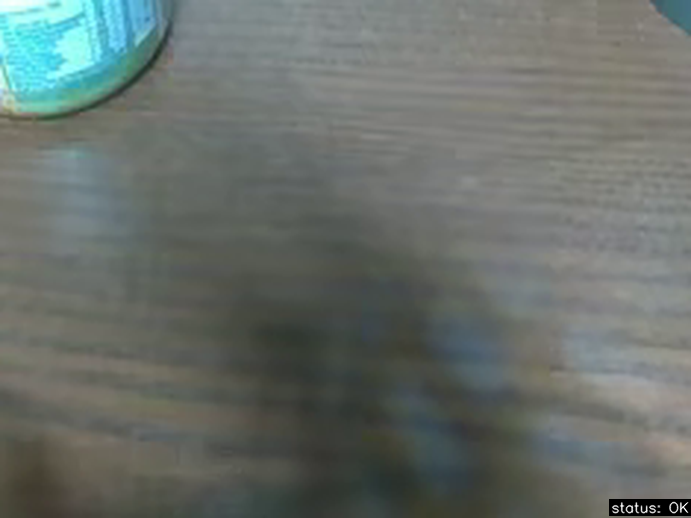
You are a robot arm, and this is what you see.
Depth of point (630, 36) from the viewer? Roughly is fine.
0.25 m.

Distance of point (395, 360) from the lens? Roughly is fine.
0.20 m.

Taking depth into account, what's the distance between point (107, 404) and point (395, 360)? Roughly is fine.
0.06 m.

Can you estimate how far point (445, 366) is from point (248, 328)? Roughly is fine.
0.04 m.

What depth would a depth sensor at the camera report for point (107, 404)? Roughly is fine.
0.19 m.

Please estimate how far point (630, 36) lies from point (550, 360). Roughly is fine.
0.09 m.

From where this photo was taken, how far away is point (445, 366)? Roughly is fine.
0.20 m.

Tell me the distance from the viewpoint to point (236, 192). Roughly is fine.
0.22 m.

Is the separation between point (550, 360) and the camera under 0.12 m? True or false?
False.

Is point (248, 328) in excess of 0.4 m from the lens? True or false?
False.

